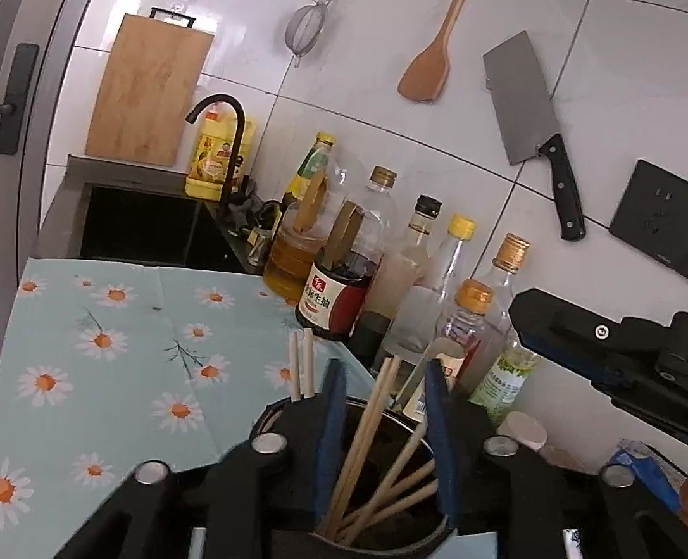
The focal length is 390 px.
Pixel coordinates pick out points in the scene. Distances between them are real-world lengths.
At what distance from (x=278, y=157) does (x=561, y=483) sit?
98.4 centimetres

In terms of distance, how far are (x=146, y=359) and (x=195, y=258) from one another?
1.969 feet

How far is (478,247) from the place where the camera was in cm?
48.2

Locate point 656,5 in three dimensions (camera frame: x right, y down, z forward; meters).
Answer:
(0.367, -0.339, 0.267)

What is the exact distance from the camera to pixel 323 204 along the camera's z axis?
2.057 ft

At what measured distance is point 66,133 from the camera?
759mm

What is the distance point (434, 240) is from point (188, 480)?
0.490 metres

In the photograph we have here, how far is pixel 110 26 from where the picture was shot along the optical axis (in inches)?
26.61

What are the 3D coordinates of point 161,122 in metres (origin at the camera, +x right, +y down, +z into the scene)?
(-0.479, -0.395, 0.869)

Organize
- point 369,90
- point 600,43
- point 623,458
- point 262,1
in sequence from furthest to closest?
point 262,1, point 369,90, point 600,43, point 623,458

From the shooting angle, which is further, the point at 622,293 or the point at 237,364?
the point at 237,364

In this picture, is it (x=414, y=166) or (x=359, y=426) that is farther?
(x=414, y=166)

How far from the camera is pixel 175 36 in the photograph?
2.518 feet

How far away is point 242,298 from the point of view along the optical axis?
608 mm

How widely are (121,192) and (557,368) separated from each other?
962 millimetres

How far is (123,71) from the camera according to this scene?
0.745m

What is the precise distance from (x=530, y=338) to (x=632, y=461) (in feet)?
0.940

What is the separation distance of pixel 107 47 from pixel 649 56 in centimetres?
106.8

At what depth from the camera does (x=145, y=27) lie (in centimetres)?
71.4

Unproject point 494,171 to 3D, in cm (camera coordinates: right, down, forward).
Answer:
(19.3, -14.2, 46.9)

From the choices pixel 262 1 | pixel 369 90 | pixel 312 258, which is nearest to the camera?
pixel 312 258

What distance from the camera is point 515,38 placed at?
0.418 m

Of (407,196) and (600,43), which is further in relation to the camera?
(407,196)
